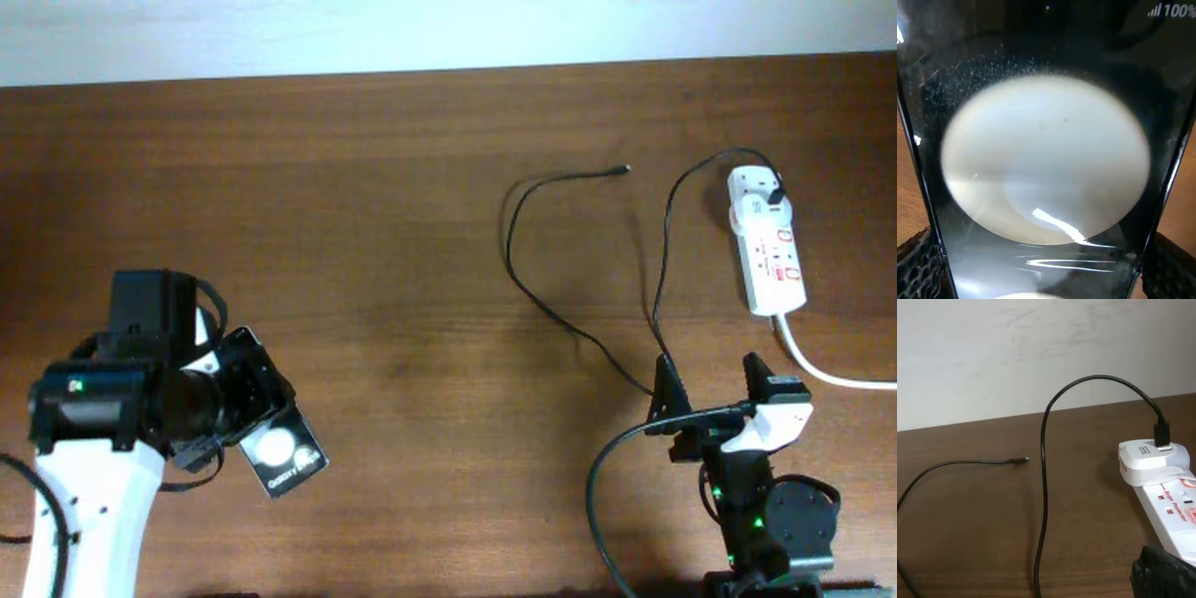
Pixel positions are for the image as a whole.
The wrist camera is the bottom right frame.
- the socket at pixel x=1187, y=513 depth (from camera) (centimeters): 31.1
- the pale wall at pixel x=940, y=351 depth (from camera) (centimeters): 54.3
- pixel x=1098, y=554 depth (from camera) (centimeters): 30.4
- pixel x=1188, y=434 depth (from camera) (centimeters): 50.1
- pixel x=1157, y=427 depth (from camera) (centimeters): 34.9
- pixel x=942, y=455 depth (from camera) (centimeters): 50.3
